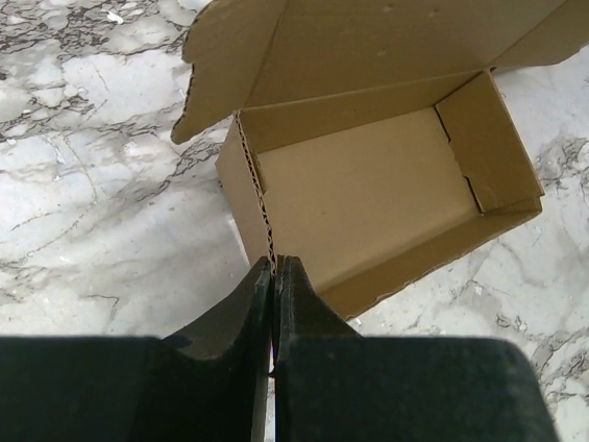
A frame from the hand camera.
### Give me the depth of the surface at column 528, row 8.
Somewhere near 19.8 centimeters.

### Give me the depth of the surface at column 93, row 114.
Somewhere near 21.7 centimeters.

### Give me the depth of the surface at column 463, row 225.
Somewhere near 28.1 centimeters.

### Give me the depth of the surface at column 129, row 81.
Somewhere near 22.8 centimeters.

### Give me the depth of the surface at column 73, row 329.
Somewhere near 19.4 centimeters.

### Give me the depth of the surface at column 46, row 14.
Somewhere near 21.9 centimeters.

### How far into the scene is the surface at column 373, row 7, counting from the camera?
I'd estimate 15.1 centimeters.

